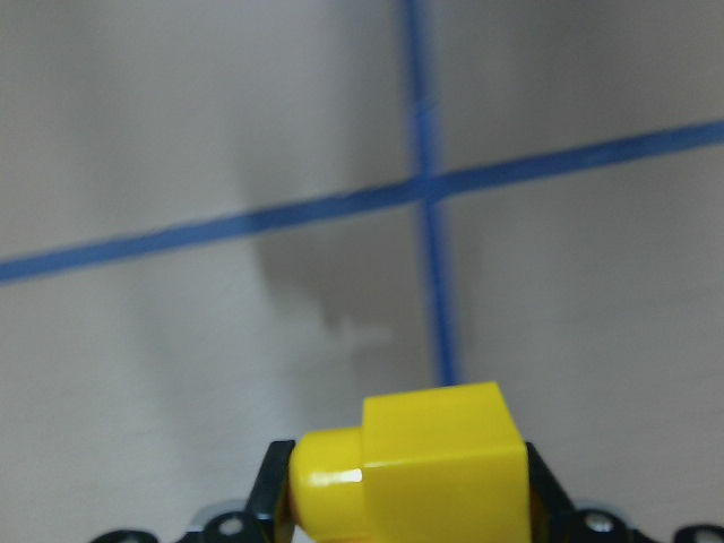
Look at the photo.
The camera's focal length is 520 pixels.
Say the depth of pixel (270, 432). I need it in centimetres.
Pixel (270, 432) sits about 25.1 cm away.
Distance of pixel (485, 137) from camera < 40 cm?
yes
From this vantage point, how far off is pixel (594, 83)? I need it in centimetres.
The camera is 22.4 cm from pixel (594, 83).
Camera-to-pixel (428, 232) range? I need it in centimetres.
Approximately 23.7 cm.
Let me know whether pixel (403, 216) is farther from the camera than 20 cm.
yes
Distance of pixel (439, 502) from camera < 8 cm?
no
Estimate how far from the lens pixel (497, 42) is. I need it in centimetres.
22.1 cm or so.
